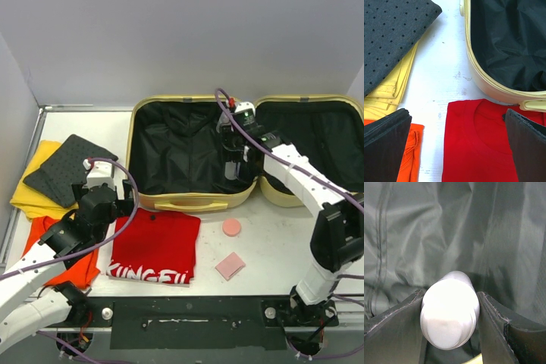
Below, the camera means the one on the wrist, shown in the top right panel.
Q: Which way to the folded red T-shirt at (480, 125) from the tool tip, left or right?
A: Right
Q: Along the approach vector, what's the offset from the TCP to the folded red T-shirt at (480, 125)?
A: 6.5 cm
